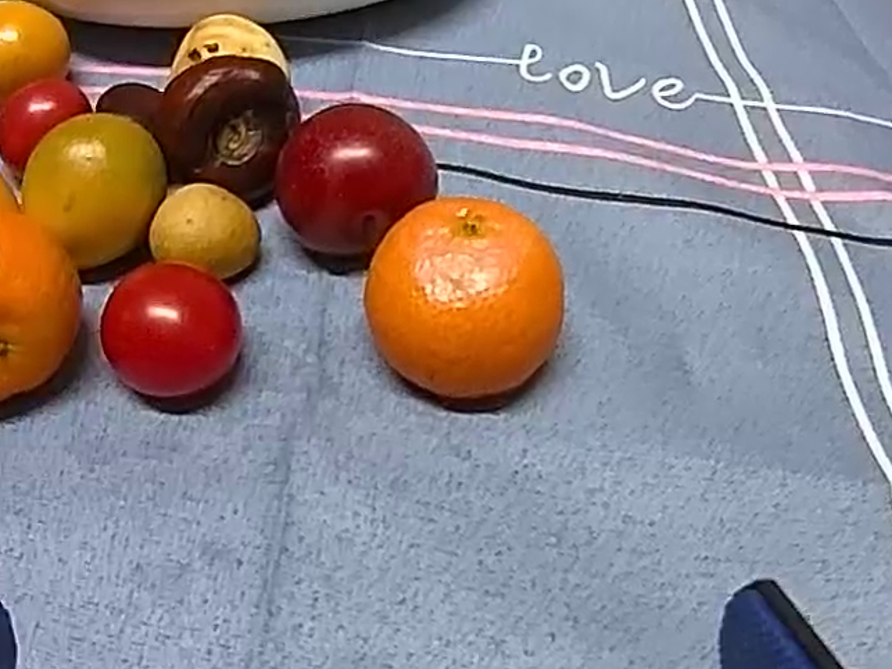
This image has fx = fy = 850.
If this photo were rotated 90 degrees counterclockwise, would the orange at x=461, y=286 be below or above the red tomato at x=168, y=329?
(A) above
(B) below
A
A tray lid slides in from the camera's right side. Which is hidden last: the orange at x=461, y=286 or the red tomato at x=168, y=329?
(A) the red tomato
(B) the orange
A
